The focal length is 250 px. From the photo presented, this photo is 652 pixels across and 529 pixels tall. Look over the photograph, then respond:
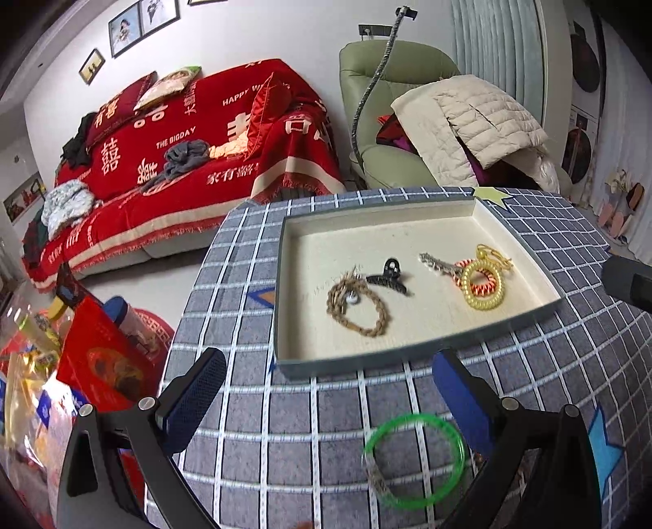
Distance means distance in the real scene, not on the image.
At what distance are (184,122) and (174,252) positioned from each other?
0.835 meters

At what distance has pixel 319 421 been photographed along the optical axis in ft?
0.564

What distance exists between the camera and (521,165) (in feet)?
1.808

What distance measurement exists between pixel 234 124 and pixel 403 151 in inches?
39.99

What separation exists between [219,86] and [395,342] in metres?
1.631

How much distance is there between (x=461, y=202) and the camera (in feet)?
1.071

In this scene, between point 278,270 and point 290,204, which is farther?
point 290,204

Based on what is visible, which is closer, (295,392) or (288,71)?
(295,392)

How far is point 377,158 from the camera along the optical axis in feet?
2.343

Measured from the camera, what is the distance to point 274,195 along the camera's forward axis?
2.842 feet

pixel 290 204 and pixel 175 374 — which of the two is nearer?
pixel 175 374

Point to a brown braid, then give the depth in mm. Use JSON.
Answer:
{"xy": [359, 305], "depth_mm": 246}

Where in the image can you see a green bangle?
[414,460]

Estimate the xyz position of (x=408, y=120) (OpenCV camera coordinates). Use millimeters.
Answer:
(260, -515, 672)

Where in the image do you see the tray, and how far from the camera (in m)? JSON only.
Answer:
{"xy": [406, 355], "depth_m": 0.185}

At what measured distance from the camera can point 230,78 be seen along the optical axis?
3.429 ft

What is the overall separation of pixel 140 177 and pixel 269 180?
45.84 inches

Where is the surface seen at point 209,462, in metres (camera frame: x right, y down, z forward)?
(-0.097, 0.149, 0.146)

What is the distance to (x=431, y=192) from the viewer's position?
1.314 ft

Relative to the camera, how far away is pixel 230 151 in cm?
111.8
